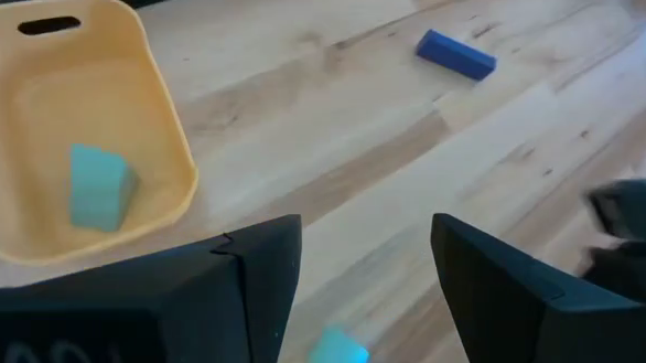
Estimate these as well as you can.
Starting at the middle of the photo, does the path to the yellow tray at (72, 86) head away from or towards the left border?
1) away from 2) towards
-> 2)
Imagine wiping the image blank with a sideways stroke beginning at the right border. Does the yellow tray at (72, 86) vanish ahead of the centre point?
1) yes 2) no
-> 2)
